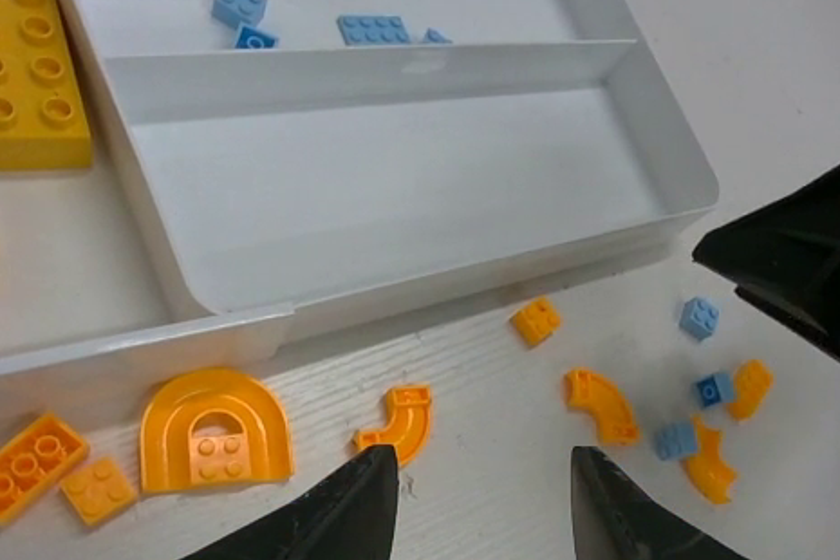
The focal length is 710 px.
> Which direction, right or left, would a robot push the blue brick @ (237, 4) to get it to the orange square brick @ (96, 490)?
Left.
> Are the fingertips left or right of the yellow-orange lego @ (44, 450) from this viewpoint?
Right.
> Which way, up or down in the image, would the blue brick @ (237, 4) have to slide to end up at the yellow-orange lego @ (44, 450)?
Down.
